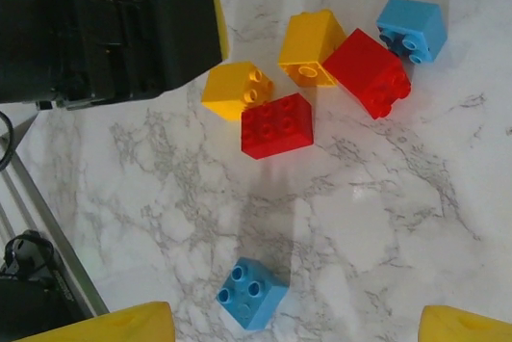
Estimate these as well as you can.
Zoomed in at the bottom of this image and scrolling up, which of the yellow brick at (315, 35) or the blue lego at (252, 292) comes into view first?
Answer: the blue lego
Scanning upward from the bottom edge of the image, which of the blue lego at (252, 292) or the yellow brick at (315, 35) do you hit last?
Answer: the yellow brick
